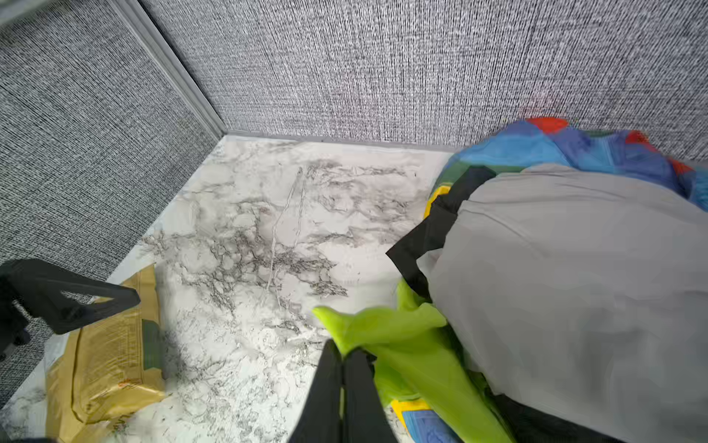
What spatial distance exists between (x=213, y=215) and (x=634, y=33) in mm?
766

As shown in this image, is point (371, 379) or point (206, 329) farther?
point (206, 329)

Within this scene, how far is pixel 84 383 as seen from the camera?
1.110 ft

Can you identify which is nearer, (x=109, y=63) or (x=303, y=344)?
(x=303, y=344)

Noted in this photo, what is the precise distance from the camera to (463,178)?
0.375 metres

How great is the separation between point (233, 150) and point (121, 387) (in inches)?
21.22

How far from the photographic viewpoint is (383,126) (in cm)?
57.5

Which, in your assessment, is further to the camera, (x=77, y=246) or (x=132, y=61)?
(x=132, y=61)

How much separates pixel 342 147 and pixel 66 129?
0.579m

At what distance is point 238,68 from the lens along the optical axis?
0.620 metres

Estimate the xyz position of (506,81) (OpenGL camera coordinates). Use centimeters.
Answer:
(27.3, 20.7, -41.6)

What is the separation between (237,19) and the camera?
0.525 metres

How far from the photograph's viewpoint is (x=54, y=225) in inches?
20.52

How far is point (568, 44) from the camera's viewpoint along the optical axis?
353 mm

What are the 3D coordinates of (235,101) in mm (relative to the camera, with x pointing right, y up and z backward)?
(-312, 299, -710)

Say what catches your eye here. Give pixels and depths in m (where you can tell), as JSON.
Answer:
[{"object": "lime-green cloth", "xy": [398, 333]}, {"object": "yellow snack bag", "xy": [103, 353], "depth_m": 0.363}]

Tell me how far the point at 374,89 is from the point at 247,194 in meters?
0.364

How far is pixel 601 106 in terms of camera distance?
0.389 metres
